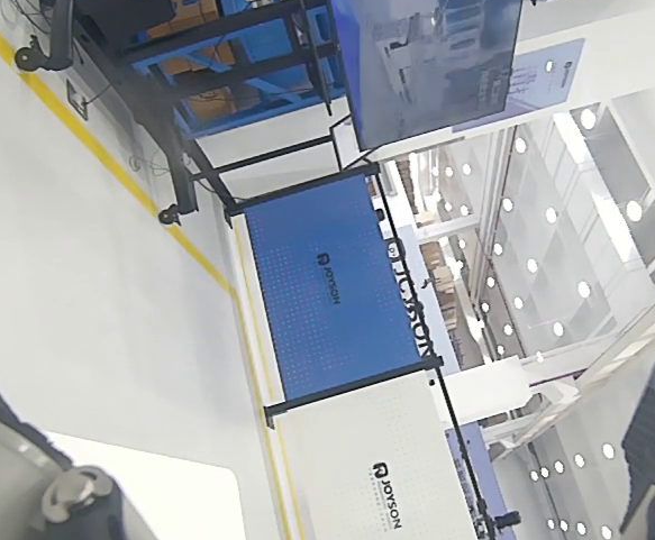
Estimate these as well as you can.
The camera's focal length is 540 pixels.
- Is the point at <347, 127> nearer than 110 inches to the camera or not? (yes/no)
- no
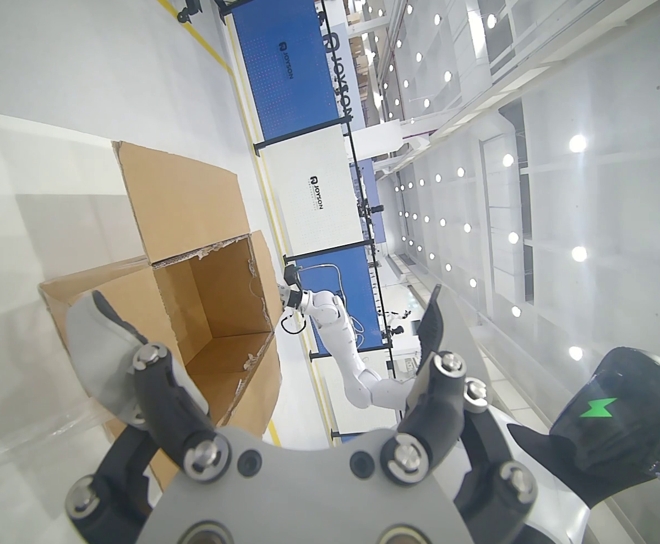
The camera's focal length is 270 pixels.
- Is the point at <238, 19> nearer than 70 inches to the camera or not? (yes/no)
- no
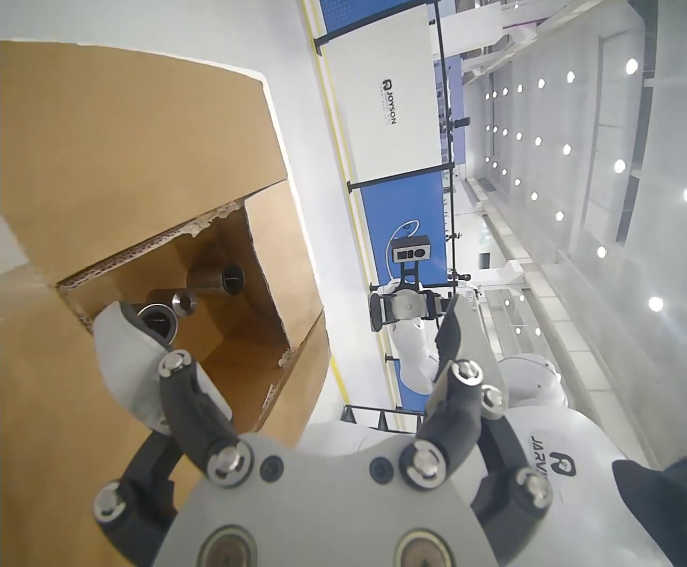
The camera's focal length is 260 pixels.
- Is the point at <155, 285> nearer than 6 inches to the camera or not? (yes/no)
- no
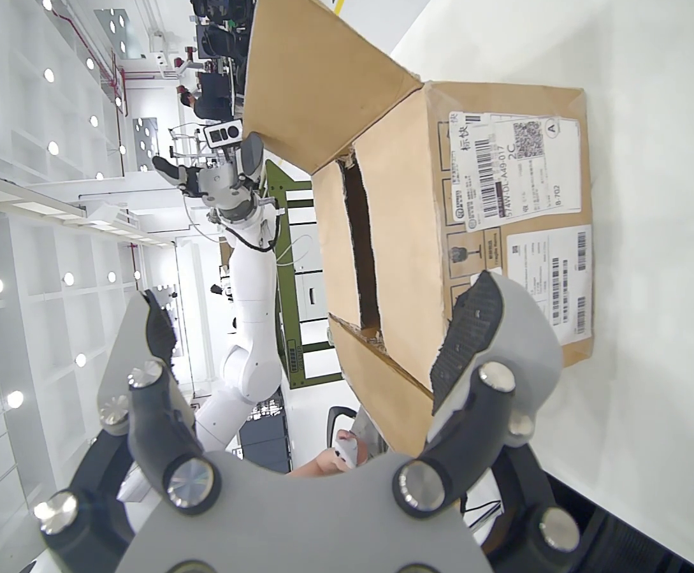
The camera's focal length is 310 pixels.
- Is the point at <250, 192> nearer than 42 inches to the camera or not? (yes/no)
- yes
